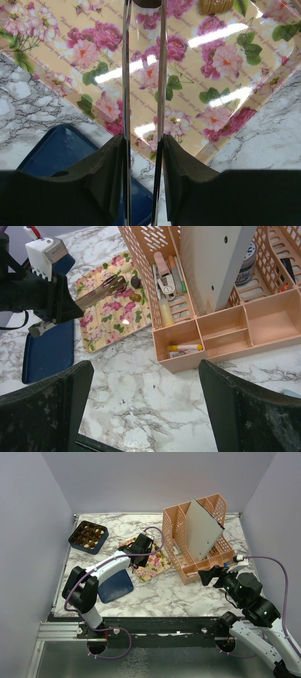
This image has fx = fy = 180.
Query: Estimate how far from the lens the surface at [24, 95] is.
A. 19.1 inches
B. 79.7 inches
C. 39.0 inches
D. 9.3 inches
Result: D. 9.3 inches
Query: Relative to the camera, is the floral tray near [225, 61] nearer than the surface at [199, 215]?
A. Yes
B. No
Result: B. No
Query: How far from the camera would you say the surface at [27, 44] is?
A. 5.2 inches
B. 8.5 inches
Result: B. 8.5 inches
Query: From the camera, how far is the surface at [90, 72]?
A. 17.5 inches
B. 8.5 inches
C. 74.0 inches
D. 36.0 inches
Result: B. 8.5 inches
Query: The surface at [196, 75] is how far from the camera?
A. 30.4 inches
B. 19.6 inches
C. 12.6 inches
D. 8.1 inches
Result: D. 8.1 inches
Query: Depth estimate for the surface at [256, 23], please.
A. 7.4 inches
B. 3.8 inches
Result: A. 7.4 inches
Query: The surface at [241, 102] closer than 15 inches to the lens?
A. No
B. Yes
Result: B. Yes
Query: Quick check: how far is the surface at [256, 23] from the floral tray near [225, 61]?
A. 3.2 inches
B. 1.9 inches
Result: B. 1.9 inches
